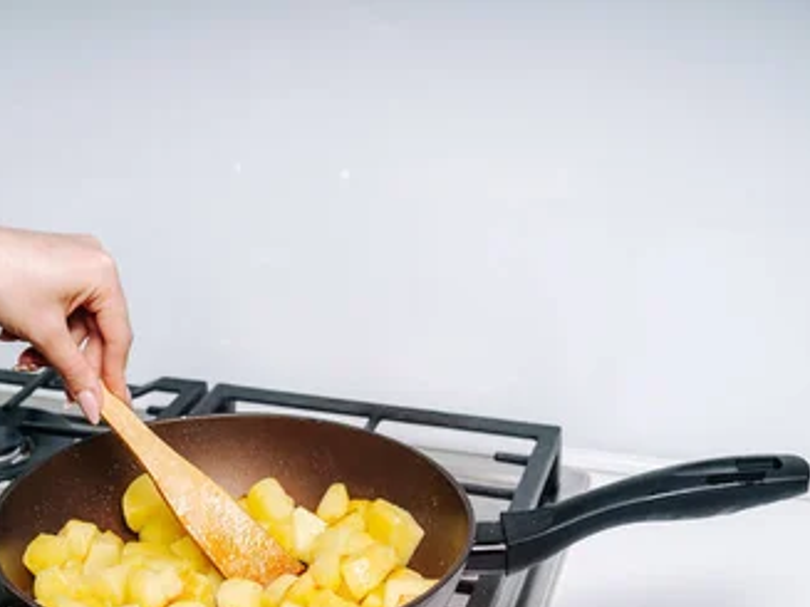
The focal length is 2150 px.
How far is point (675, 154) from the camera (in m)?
1.35
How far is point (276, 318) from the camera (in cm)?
151.5
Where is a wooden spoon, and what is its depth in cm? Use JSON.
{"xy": [201, 504], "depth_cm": 121.0}
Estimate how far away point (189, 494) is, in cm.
121.2
